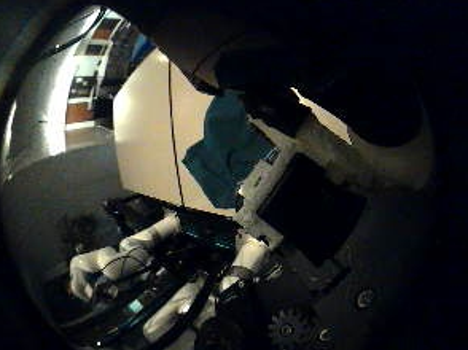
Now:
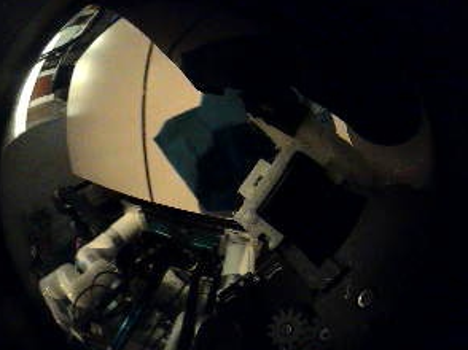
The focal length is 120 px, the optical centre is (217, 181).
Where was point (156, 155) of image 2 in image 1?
[185, 171]
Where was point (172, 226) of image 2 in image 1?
[199, 227]
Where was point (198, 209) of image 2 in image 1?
[214, 209]
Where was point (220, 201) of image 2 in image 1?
[223, 200]
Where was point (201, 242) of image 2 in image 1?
[221, 242]
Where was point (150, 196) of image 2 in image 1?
[182, 202]
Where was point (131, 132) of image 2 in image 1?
[168, 156]
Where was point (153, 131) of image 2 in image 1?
[182, 155]
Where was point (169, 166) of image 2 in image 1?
[193, 178]
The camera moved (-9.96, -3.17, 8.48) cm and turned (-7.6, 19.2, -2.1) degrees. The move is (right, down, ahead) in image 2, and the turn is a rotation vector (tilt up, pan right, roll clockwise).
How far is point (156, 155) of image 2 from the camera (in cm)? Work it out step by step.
Same point in image 1: (185, 171)
Lens distortion: too large to triangulate
Depth ≈ 28.3 cm
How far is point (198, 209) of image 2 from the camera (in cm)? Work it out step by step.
Same point in image 1: (214, 209)
Lens distortion: small
Without the rotation = (214, 209) rotated by (7.6, -19.2, 2.1) degrees = (172, 193)
Disparity in x = 172 - 198 = -26 px
Pixels from centre = 172 - 217 = -45 px
Depth = (focal length · move right - pixels from centre · move ahead) / disparity = (120 · (-9.96) - (-45) · 8.48) / (-26) = (-1195.2 - (-381.6)) / (-26) = -813.6 / (-26) = 31.3 cm
